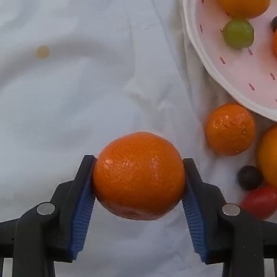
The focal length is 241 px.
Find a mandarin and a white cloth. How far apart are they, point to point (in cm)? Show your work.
Mandarin: pixel (138, 182), depth ≈ 9.0 cm
White cloth: pixel (42, 9), depth ≈ 18.7 cm
Difference in the image plane ≈ 14.0 cm
Depth difference = 18.7 - 9.0 = 9.7 cm
Total distance = √(difference in the image plane² + depth difference²) = √(14.0² + 9.7²) = 17.0 cm
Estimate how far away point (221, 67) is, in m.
0.218
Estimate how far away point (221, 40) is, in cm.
23.0
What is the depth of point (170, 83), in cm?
19.4
